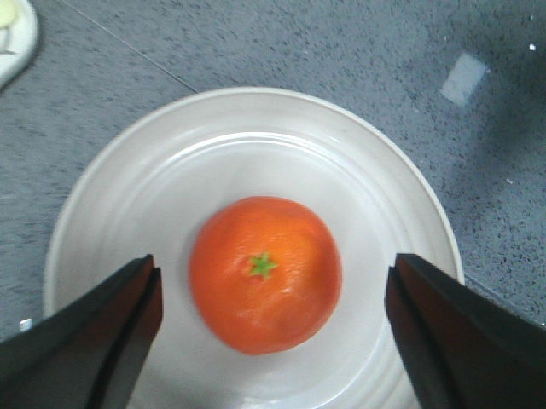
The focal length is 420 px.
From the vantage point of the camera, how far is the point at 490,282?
23.9cm

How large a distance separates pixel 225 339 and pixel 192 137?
4.21 inches

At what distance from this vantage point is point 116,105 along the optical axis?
0.241m

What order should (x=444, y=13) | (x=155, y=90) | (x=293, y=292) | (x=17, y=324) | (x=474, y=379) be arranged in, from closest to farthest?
(x=474, y=379)
(x=293, y=292)
(x=17, y=324)
(x=155, y=90)
(x=444, y=13)

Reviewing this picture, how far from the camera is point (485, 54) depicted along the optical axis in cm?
28.7

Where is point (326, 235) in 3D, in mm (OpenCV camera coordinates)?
(23, 22, 182)

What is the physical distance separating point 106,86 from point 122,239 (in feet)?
0.299

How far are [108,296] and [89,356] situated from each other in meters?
0.012

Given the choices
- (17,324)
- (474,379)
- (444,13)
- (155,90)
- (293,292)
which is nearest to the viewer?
(474,379)

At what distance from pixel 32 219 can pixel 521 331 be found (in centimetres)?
21.9

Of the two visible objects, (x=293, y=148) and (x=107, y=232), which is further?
(x=293, y=148)

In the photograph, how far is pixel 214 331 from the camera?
175mm

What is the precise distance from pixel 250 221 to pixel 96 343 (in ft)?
0.321

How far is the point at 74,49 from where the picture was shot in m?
0.247

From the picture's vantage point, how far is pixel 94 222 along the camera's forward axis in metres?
0.211

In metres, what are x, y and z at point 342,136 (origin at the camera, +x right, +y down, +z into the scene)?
(0.039, -0.027, 0.235)

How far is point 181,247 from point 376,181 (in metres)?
0.114

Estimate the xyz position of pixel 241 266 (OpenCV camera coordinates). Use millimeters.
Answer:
(-13, 32, 167)

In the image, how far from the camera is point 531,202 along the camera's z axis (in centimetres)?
25.8

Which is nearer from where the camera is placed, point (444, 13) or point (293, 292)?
point (293, 292)

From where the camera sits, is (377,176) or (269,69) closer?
(377,176)

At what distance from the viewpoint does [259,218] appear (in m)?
0.174

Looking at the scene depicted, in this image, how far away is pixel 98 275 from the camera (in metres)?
0.209
